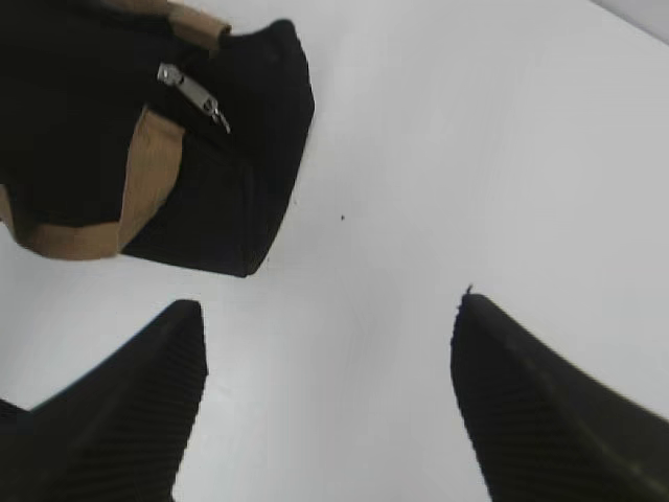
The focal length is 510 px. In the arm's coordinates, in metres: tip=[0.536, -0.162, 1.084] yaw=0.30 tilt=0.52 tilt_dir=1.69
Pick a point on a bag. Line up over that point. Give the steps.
Bag: at (157, 136)
Spot straight below the gripper: (288, 295)
Gap right in the picture ≈ -0.069 m
Gap up in the picture ≈ 0.084 m
Picture right, in the arm's axes = (cos(yaw), sin(yaw)) = (cos(0.30), sin(0.30)) = (0.955, 0.296)
Picture up, in the arm's axes = (-sin(yaw), cos(yaw)) = (-0.296, 0.955)
Move = gap right · picture right + gap up · picture up = -0.069 · (0.955, 0.296) + 0.084 · (-0.296, 0.955) = (-0.091, 0.060) m
Goal = tip + move = (0.536, -0.162) + (-0.091, 0.060) = (0.445, -0.102) m
Distance to move = √((-0.091)² + 0.060²) = 0.109 m
Lined up already (within 0.02 m)? 0.109 ≥ 0.02, so no
